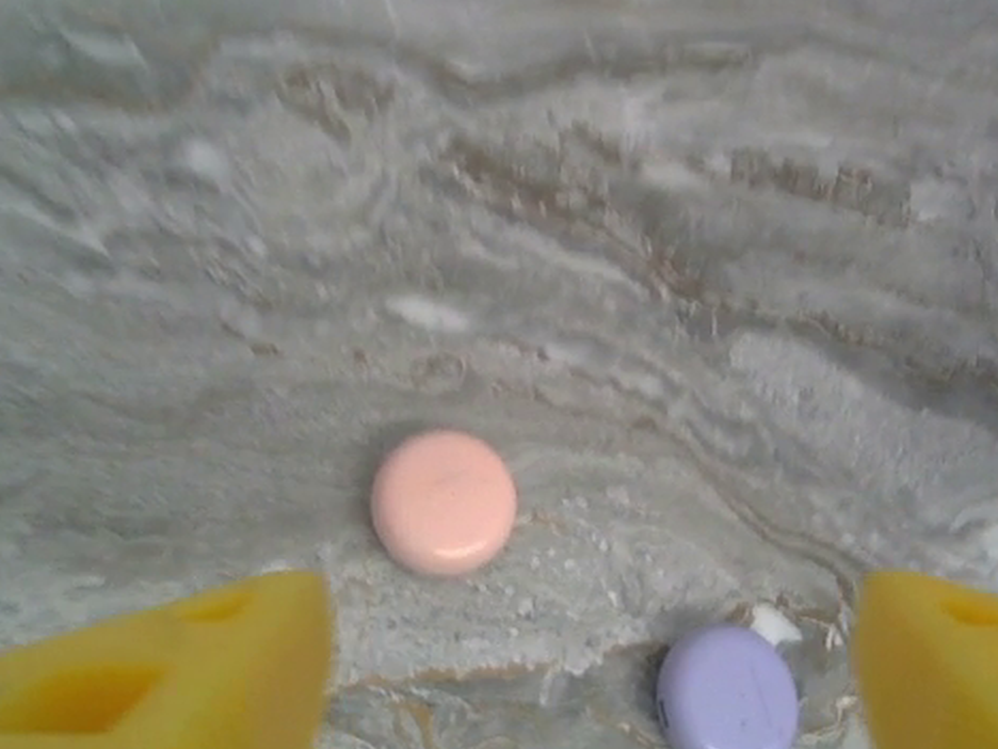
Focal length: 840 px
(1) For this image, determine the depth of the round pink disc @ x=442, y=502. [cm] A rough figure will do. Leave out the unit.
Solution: 28
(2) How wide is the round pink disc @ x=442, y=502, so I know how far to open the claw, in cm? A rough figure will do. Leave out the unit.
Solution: 5
